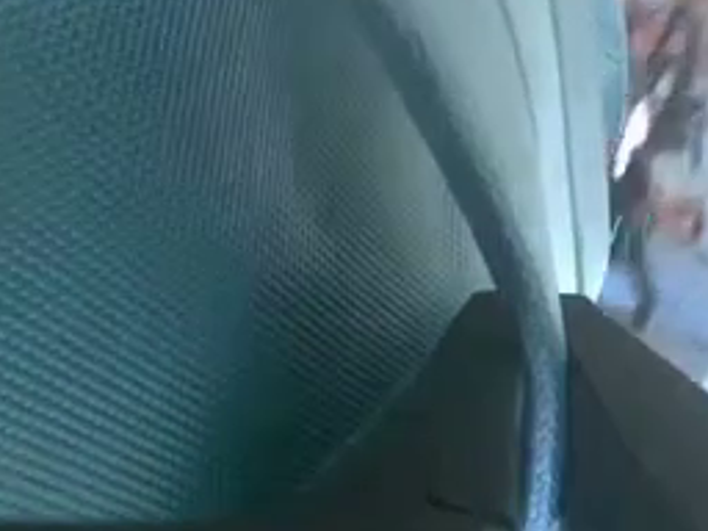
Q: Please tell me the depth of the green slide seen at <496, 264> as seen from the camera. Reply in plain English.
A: Its depth is about 9.3 cm.
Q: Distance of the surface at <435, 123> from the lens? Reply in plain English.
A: Somewhere near 8.9 cm.
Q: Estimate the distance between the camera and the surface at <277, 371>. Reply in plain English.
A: That's 10.1 cm.
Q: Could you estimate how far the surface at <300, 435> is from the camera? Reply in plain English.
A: Depth: 10.2 cm.
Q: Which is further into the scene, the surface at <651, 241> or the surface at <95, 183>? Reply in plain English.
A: I think the surface at <651, 241>.
